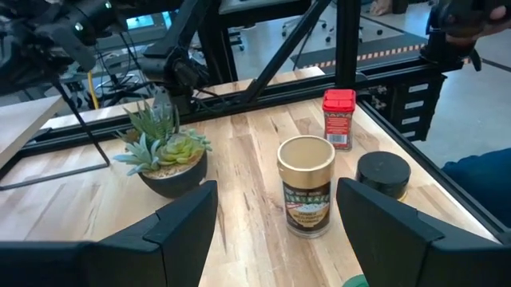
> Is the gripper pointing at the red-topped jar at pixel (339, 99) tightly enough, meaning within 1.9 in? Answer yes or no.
No
